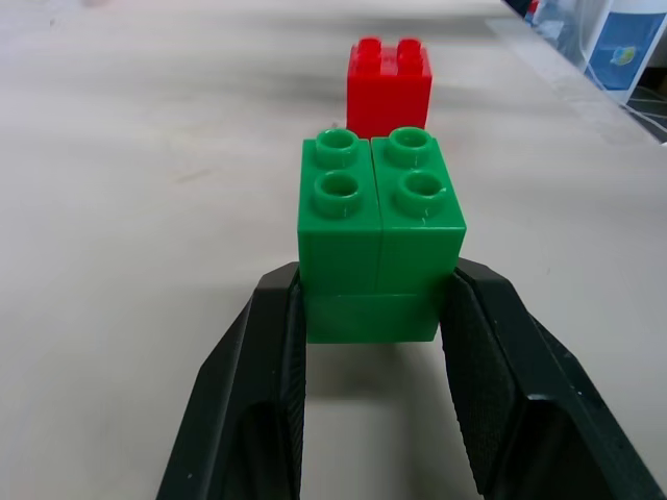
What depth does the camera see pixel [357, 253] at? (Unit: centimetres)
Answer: Approximately 8.3 cm.
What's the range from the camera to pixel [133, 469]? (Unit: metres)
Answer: Approximately 0.089 m.
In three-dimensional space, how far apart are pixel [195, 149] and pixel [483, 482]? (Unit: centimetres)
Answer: Approximately 17.1 cm.
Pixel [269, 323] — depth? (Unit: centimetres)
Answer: Approximately 7.2 cm.
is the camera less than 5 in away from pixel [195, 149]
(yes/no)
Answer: No.
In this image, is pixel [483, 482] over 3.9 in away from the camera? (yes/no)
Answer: No.
